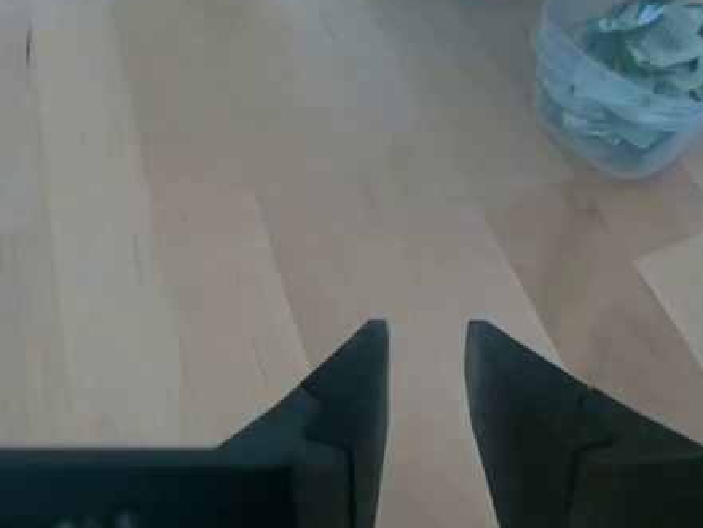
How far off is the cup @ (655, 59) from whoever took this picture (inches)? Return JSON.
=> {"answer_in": 7.5}
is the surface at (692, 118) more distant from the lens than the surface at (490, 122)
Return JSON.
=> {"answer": false}
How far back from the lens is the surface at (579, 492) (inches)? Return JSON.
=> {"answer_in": 2.3}
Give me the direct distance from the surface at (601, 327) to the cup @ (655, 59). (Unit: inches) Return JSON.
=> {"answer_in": 4.1}
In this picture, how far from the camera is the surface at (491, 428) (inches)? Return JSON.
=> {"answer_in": 3.5}
